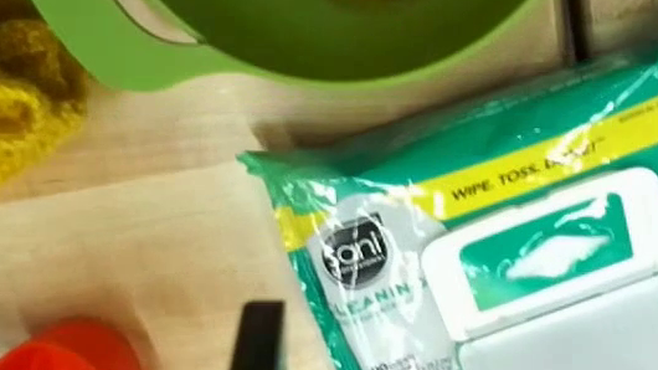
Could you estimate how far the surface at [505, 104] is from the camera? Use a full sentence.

From the viewpoint of this photo, the surface at [505, 104] is 39.1 cm away.

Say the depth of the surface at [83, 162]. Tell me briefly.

The depth of the surface at [83, 162] is 45.5 cm.

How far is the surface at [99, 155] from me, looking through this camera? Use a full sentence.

From the viewpoint of this photo, the surface at [99, 155] is 45.3 cm away.

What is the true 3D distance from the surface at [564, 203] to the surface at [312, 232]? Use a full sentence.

A straight line from the surface at [564, 203] to the surface at [312, 232] would be 11.3 cm long.

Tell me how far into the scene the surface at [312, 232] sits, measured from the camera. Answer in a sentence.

The distance from the camera to the surface at [312, 232] comes out to 41.2 cm.

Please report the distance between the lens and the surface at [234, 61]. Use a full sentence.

From the viewpoint of this photo, the surface at [234, 61] is 34.7 cm away.

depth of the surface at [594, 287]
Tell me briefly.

The surface at [594, 287] sits 41.1 cm from the camera.

